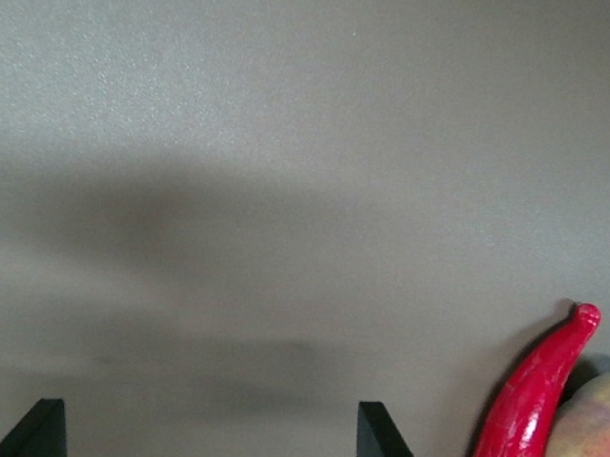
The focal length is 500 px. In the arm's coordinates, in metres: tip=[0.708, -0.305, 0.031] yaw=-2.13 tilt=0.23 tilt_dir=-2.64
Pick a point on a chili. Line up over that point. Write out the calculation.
Chili: at (532, 405)
Going straight down, the gripper lands at: (200, 359)
Gap right in the picture: about 0.144 m
Gap up in the picture: about -0.031 m
Picture right, in the arm's axes = (cos(yaw), sin(yaw)) = (cos(-2.13), sin(-2.13)) = (-0.531, -0.848)
Picture up, in the arm's axes = (-sin(yaw), cos(yaw)) = (0.848, -0.531)
Move = gap right * picture right + gap up * picture up = 0.144 * (-0.531, -0.848) + (-0.031) * (0.848, -0.531) = (-0.103, -0.106) m
New position = tip + move = (0.708, -0.305) + (-0.103, -0.106) = (0.605, -0.411) m
Distance to move = sqrt((-0.103)^2 + (-0.106)^2) = 0.148 m
Lined up before moving (within 0.02 m)? 0.148 >= 0.02, so no
